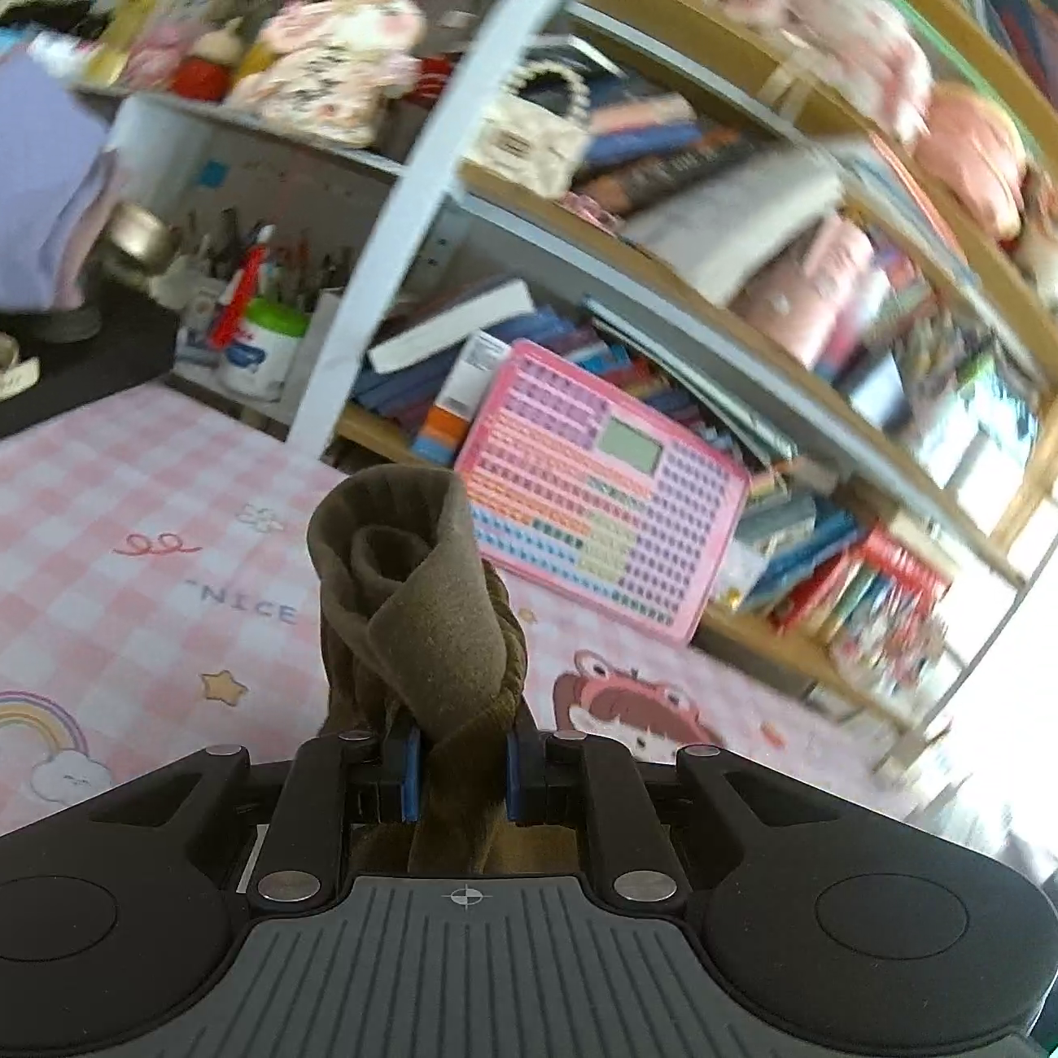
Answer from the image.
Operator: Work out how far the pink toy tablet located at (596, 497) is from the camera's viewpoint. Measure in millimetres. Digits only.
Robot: 601
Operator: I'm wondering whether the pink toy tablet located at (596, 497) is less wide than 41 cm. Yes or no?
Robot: Yes
